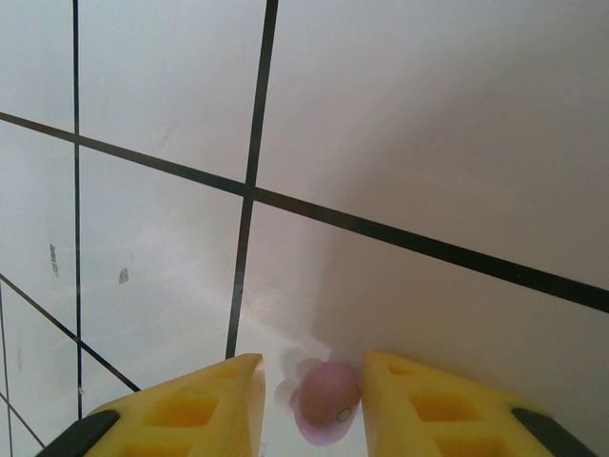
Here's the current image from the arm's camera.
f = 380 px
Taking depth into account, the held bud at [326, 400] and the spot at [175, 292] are 7 cm apart.
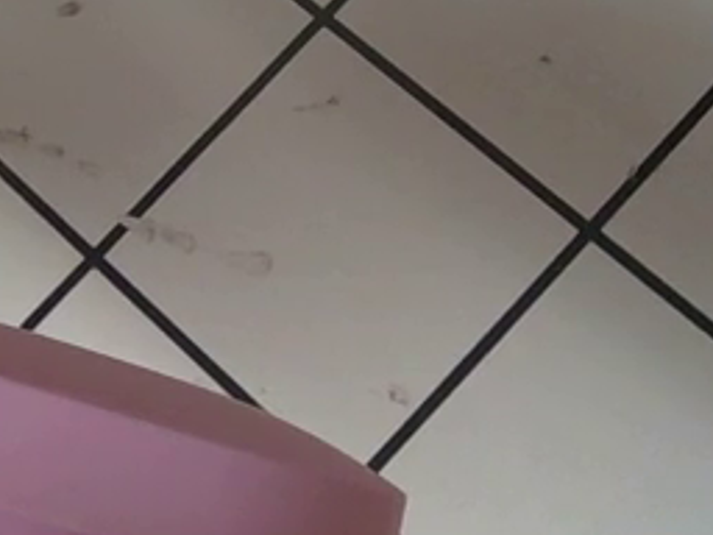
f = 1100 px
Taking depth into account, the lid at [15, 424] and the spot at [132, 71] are 28 cm apart.
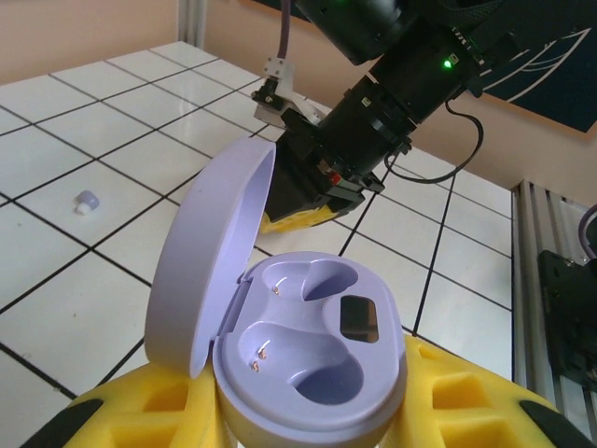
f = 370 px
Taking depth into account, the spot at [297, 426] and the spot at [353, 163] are 23 cm apart.
